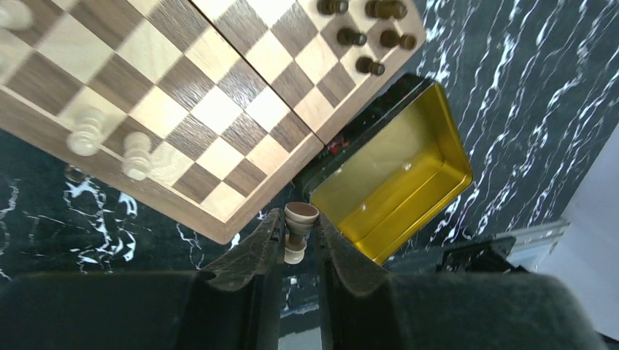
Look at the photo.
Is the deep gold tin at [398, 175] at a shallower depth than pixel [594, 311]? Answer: Yes.
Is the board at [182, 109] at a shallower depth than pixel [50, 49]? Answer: No.
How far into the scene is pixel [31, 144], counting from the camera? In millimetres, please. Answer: Approximately 231 millimetres.
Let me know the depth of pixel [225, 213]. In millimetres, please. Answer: Approximately 299 millimetres.
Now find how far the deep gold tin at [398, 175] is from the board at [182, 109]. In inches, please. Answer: Approximately 10.8 inches.
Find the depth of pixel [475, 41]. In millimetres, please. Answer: Approximately 358 millimetres.
